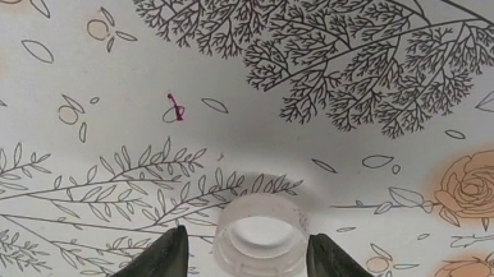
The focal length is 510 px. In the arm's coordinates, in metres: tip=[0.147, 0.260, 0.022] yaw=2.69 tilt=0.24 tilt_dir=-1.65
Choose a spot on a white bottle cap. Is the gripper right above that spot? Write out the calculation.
White bottle cap: pixel (262, 236)
Going straight down, the gripper lands at: (249, 217)
Offset right in the picture ≈ 0.004 m
Offset up in the picture ≈ -0.008 m
Picture right, in the arm's axes = (cos(yaw), sin(yaw)) = (cos(2.69), sin(2.69)) = (-0.900, 0.436)
Picture up, in the arm's axes = (-sin(yaw), cos(yaw)) = (-0.436, -0.900)
Move = offset right × picture right + offset up × picture up = 0.004 × (-0.900, 0.436) + (-0.008) × (-0.436, -0.900) = (0.000, 0.009) m
New position = tip + move = (0.147, 0.260) + (0.000, 0.009) = (0.147, 0.269) m
Length of the move = √(0.000² + 0.009²) = 0.009 m
Lined up (within 0.02 m)? 0.009 < 0.02, so yes
